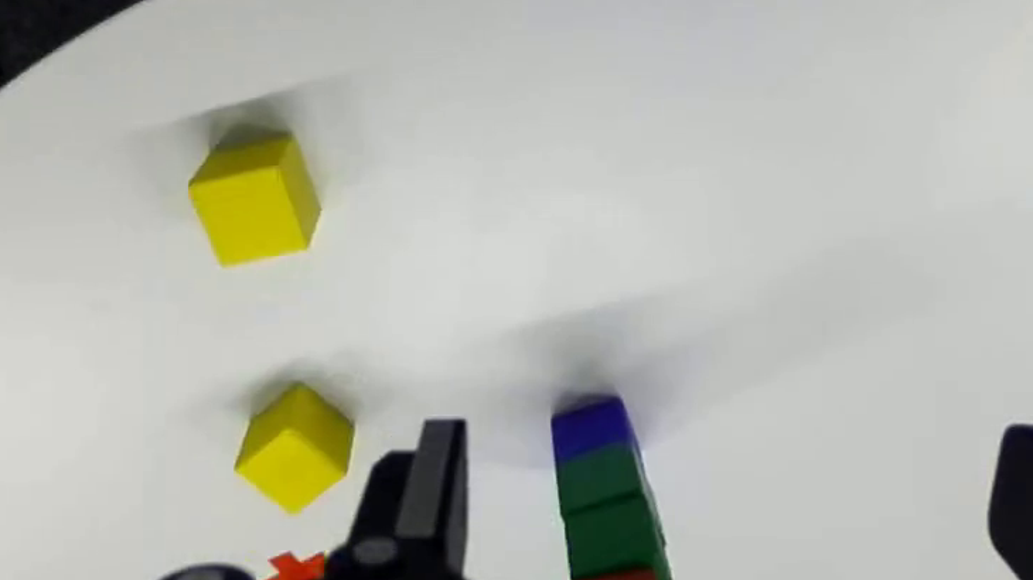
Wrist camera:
lens-to-yellow cube at 251,191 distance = 502 mm
object width the yellow cube at 251,191 = 61 mm
